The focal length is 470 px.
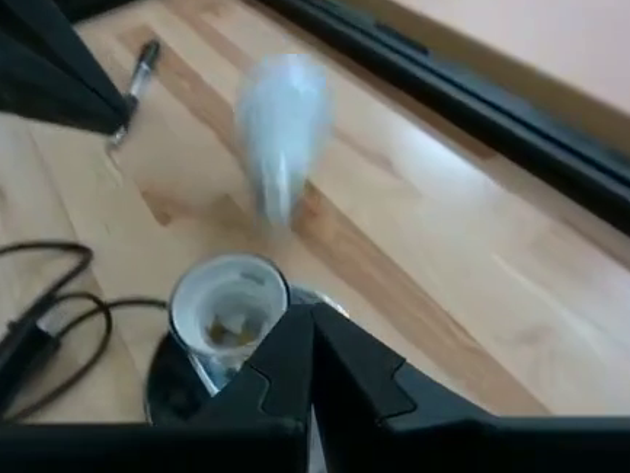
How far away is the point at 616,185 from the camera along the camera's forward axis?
253mm

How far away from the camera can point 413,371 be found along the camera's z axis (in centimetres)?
7.4

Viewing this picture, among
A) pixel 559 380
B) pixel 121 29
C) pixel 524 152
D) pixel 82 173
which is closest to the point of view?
pixel 559 380

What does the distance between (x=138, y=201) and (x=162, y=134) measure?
0.067 metres

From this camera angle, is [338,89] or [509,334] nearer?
[509,334]

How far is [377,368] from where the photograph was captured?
7.4cm

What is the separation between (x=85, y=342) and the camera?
0.231 metres

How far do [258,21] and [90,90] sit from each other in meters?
0.323

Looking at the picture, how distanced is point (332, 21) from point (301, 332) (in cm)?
36.2

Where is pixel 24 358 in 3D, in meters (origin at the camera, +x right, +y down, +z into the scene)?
(-0.133, 0.056, 0.204)

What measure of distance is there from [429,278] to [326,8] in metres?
0.274

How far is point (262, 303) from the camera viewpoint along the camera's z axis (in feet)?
0.522

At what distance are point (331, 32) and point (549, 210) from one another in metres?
0.227

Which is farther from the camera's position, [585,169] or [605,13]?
[605,13]

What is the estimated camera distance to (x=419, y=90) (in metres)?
0.336

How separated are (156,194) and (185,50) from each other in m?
0.179

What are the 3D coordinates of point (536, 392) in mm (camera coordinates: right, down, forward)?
(93, 66, 205)

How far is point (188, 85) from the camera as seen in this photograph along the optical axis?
0.377 metres

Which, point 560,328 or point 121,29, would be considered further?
point 121,29

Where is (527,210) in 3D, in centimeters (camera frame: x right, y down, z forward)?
(11.6, -1.4, 26.9)

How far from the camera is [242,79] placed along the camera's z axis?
0.375 m

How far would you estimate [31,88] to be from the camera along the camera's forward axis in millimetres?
146

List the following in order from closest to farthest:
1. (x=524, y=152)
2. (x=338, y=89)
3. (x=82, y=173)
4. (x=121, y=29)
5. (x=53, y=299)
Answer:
(x=53, y=299) → (x=524, y=152) → (x=82, y=173) → (x=338, y=89) → (x=121, y=29)
